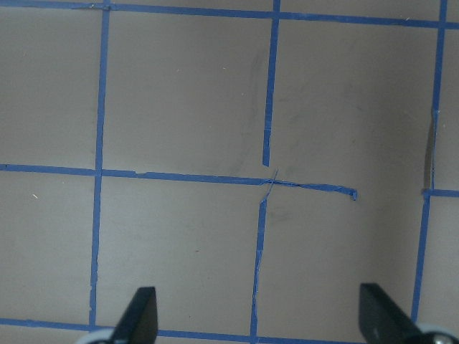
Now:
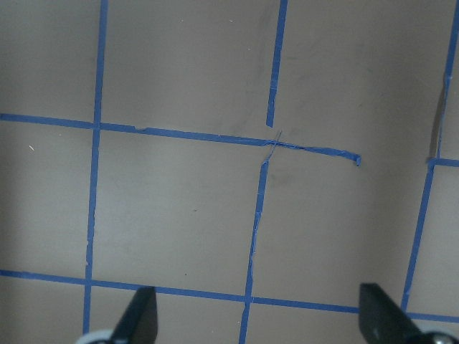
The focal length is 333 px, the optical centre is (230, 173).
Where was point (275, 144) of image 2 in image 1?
[272, 182]
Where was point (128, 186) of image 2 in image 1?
[129, 230]
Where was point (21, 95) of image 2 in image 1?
[25, 146]
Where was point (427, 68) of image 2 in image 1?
[414, 103]
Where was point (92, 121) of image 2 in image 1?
[93, 168]
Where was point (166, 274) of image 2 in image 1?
[170, 317]
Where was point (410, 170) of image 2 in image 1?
[406, 202]
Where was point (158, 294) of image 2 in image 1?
[162, 337]
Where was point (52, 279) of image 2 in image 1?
[56, 326]
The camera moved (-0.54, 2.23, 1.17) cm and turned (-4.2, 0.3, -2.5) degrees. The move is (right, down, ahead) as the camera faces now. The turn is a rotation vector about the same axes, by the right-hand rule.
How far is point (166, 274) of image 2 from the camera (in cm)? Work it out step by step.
Match in image 1: (170, 317)
Lens distortion: small
Without the rotation = (170, 317) rotated by (4.2, -0.3, 2.5) degrees = (164, 286)
Parallax in y = 286 - 274 = 12 px
Pixels from centre = 286 - 173 = 113 px
Depth = (focal length · move down - pixels from centre · move ahead) / parallax = (333 · 2.23 - 113 · 1.17) / 12 = (742.59 - 132.21) / 12 = 610.38 / 12 = 50.9 cm
